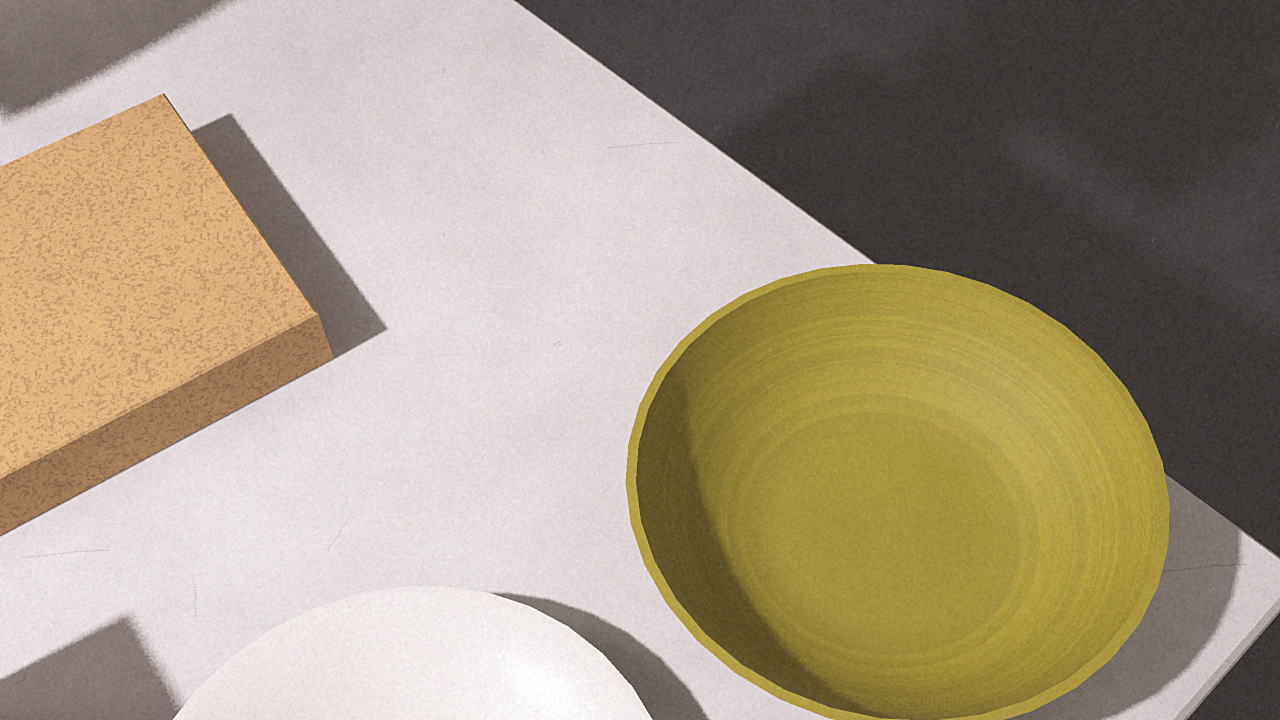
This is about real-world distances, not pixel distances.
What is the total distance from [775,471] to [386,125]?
212 mm

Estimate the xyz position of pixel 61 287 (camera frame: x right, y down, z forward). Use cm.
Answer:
(-19.1, -2.4, 46.9)

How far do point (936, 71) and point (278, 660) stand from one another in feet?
4.755

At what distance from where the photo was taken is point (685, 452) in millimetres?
435

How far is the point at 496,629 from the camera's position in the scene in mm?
404

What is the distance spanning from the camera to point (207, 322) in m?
0.459

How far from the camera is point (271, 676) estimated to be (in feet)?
1.308

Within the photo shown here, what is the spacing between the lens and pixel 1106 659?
1.226 ft

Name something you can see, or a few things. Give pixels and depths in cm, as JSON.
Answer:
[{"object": "bowl", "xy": [897, 496], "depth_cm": 44.1}]

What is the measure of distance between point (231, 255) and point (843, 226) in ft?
3.801

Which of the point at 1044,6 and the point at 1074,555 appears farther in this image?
the point at 1044,6

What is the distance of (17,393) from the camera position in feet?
1.461

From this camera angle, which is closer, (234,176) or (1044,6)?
(234,176)

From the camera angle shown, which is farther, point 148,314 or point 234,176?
point 234,176

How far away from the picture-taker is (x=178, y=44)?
575 mm

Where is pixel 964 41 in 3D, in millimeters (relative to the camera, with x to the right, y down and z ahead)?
(396, -389, 1735)

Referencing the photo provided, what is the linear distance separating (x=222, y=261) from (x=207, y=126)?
0.097m

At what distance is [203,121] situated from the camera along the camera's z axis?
0.549m
